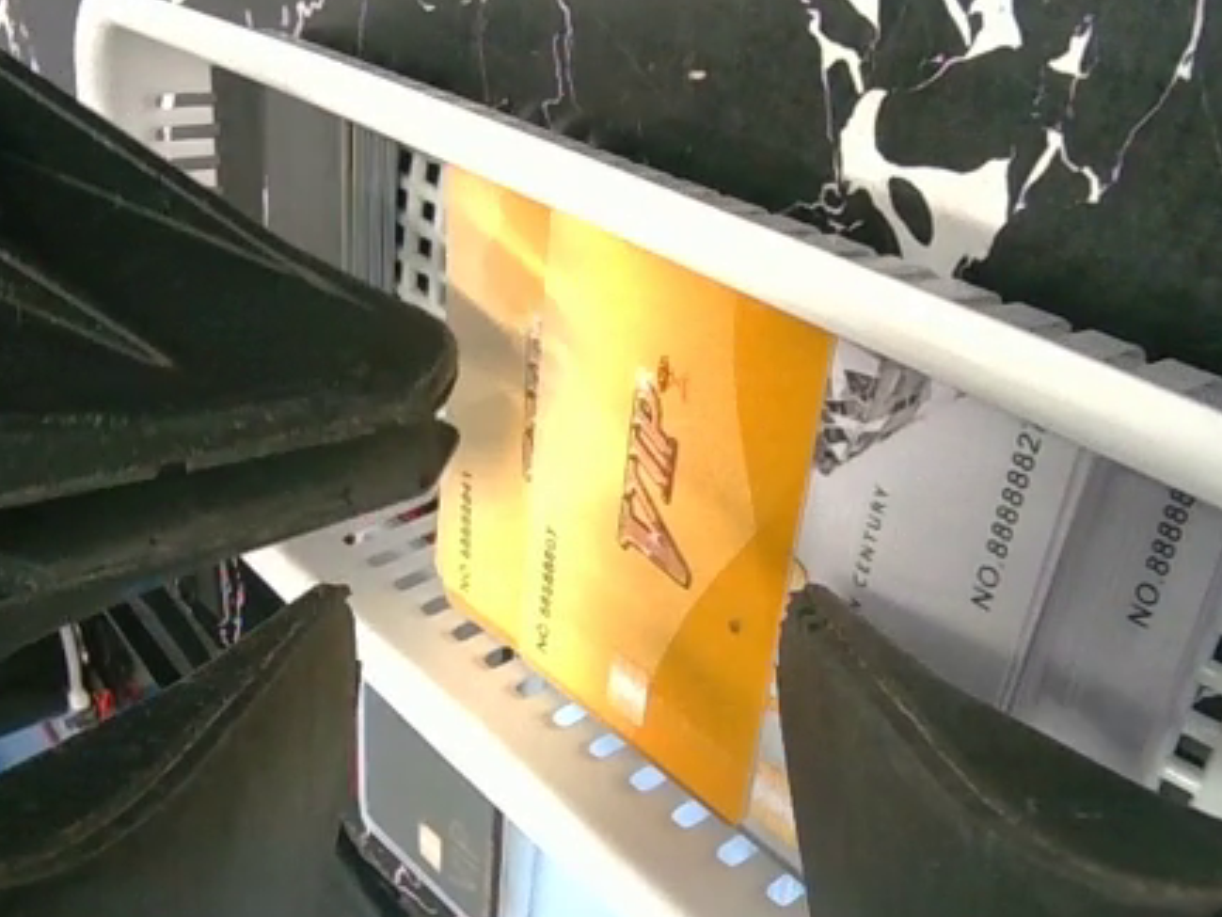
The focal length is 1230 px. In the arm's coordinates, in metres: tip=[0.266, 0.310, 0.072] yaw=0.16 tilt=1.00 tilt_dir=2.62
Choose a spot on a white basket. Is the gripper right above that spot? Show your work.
White basket: pixel (706, 898)
Going straight down, the gripper lands at: (743, 539)
Offset right in the picture ≈ 0.004 m
Offset up in the picture ≈ -0.052 m
Picture right, in the arm's axes = (cos(yaw), sin(yaw)) = (cos(0.16), sin(0.16)) = (0.987, 0.159)
Picture up, in the arm's axes = (-sin(yaw), cos(yaw)) = (-0.159, 0.987)
Move = offset right × picture right + offset up × picture up = 0.004 × (0.987, 0.159) + (-0.052) × (-0.159, 0.987) = (0.012, -0.051) m
Goal = tip + move = (0.266, 0.310) + (0.012, -0.051) = (0.278, 0.259) m
Distance to move = √(0.012² + (-0.051)²) = 0.052 m
Lined up (within 0.02 m)? 0.052 ≥ 0.02, so no
